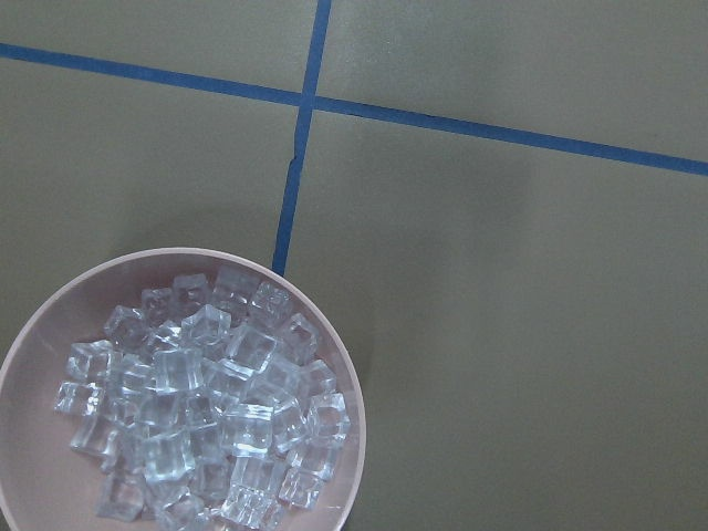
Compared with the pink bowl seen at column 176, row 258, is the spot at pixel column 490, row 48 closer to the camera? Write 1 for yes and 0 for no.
0
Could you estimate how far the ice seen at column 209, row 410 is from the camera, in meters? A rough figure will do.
About 0.32 meters.
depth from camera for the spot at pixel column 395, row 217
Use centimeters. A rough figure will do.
About 38 centimeters.
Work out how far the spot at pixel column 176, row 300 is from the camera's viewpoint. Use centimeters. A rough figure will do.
About 33 centimeters.
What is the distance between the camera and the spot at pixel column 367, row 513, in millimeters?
About 372 millimeters.
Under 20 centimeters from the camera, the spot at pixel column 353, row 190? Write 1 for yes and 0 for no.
0
